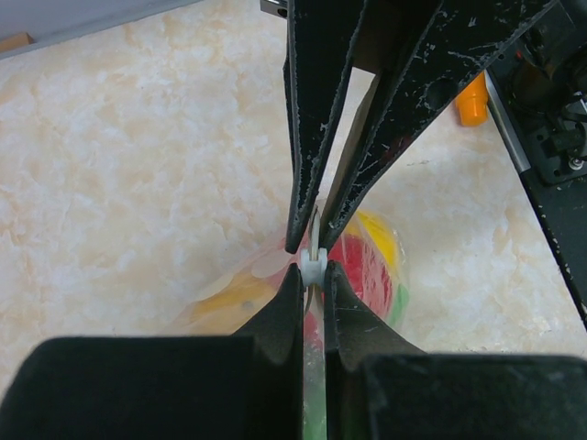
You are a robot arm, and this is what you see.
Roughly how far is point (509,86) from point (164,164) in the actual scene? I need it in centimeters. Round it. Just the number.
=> 37
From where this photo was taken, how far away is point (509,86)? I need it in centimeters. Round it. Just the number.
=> 39
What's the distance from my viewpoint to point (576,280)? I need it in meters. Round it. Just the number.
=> 0.35
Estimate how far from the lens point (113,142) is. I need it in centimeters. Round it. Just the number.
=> 46
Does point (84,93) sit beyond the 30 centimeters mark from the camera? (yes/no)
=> Yes
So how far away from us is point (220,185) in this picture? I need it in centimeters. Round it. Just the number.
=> 43
